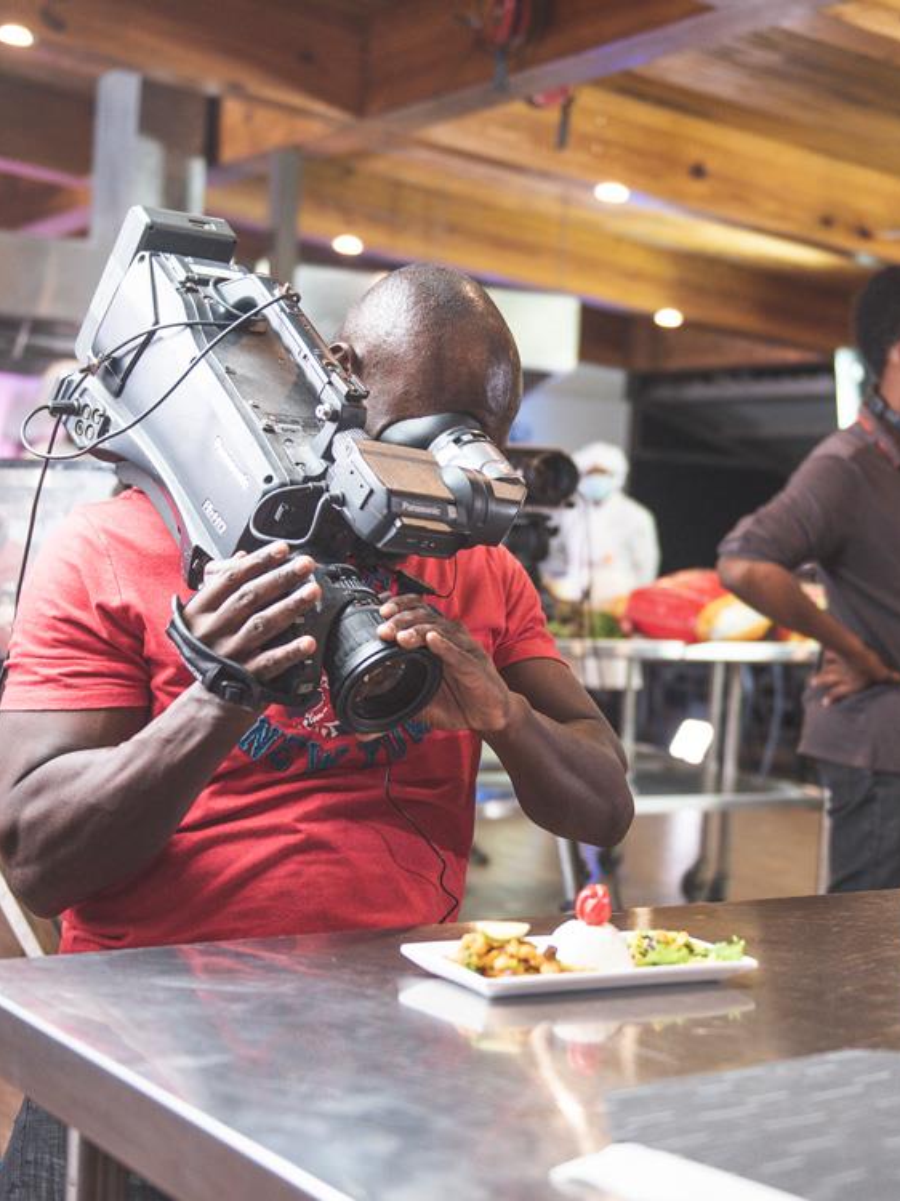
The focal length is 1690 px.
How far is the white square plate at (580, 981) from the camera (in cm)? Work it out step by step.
Edges: (400, 950), (756, 970)
Physical size ≈ 25.2 cm
Size in the image = √((756 - 400)² + (970 - 950)²) = 357 px
Distance from the camera = focal length · physical size / size in the image = 1690 · 25.2 / 357 = 119.3 cm
